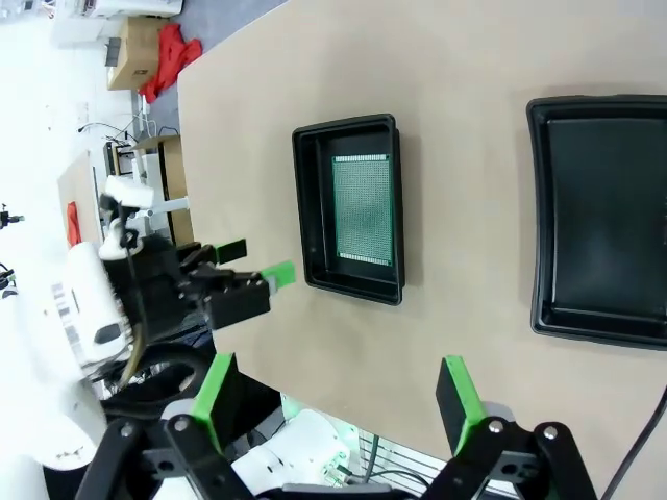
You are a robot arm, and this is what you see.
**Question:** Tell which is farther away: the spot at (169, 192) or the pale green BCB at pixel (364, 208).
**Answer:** the spot at (169, 192)

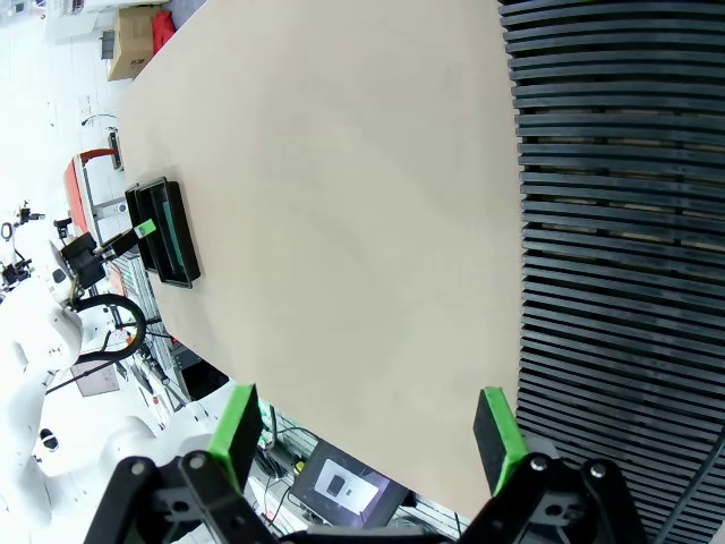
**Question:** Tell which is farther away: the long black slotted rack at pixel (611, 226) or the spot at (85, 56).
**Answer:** the spot at (85, 56)

